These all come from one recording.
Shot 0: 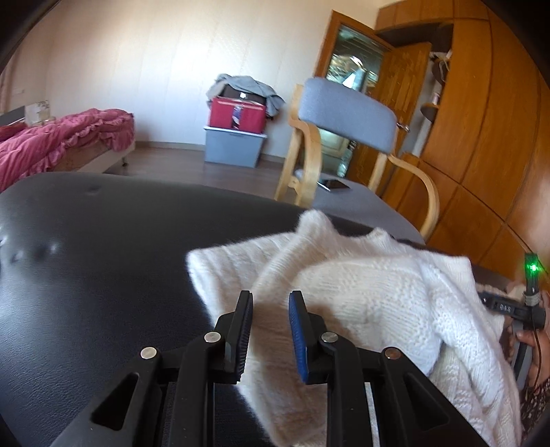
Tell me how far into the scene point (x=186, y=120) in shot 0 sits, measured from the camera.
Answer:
191.0 cm
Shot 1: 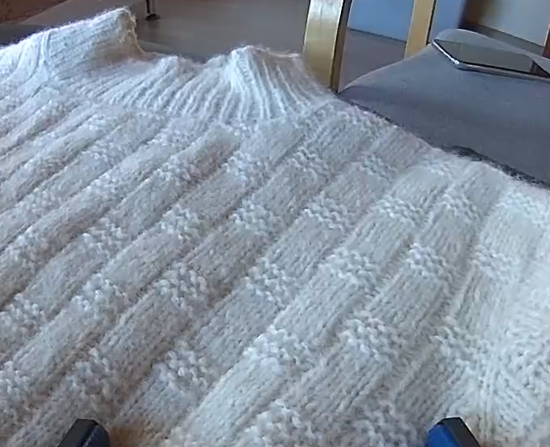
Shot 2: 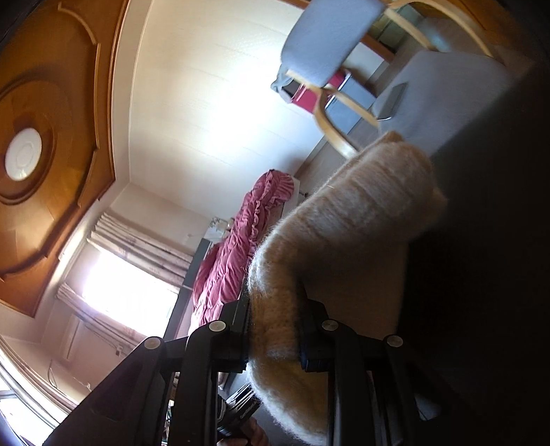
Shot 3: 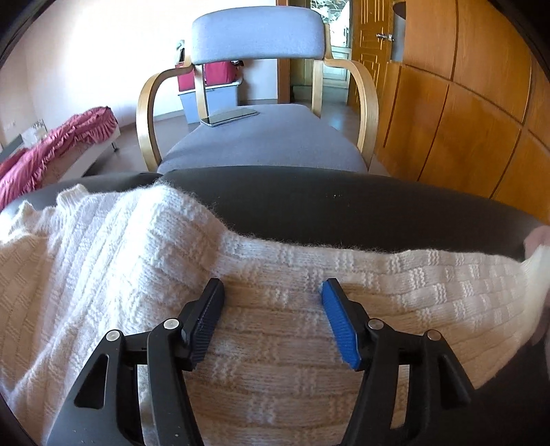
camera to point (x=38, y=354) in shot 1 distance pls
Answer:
11.7 cm
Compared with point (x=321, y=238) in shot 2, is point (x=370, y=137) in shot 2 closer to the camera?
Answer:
no
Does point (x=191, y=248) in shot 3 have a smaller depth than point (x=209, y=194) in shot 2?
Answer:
yes
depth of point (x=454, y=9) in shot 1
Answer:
172.8 cm
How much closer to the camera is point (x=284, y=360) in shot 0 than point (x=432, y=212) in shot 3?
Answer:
5.7 cm
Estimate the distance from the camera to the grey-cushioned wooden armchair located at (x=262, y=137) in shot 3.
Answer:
44.4 cm
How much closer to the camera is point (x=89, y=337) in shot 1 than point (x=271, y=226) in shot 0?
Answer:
13.7 cm
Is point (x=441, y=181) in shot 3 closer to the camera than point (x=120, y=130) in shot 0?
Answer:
yes
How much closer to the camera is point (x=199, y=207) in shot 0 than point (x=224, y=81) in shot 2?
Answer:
183.4 cm
